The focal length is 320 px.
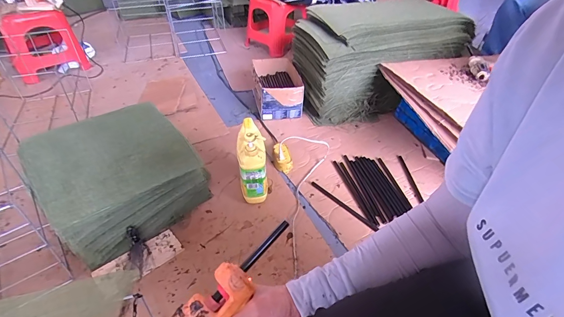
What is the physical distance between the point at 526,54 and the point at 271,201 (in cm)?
75.5

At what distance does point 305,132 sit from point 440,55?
59.6 centimetres

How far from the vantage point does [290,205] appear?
3.033ft

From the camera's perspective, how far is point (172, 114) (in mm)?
1265

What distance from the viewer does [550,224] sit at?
0.735 feet

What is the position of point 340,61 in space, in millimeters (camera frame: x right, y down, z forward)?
(202, -334, 1086)

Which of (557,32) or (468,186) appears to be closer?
(557,32)

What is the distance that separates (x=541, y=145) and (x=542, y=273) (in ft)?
0.304

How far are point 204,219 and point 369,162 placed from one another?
56.6cm

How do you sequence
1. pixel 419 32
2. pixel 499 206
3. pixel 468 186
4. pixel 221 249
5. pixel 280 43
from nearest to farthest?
pixel 499 206
pixel 468 186
pixel 221 249
pixel 419 32
pixel 280 43

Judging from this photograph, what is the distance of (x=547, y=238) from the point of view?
0.225m

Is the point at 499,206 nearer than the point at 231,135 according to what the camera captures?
Yes

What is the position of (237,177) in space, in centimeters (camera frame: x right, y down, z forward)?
(-14.3, 5.9, 100.1)

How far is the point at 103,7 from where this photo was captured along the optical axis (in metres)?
2.352

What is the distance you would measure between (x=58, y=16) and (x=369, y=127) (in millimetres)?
1474

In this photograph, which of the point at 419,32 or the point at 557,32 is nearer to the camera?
the point at 557,32

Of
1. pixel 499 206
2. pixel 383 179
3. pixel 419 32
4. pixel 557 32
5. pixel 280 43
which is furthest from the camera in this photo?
pixel 280 43

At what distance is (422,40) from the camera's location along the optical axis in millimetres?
1156

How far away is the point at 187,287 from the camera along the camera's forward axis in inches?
28.88

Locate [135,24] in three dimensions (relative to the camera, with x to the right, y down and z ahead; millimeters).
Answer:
(-901, -820, 1934)

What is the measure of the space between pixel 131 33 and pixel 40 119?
2.894 feet

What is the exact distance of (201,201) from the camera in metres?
0.925

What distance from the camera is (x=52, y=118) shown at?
1.242 metres
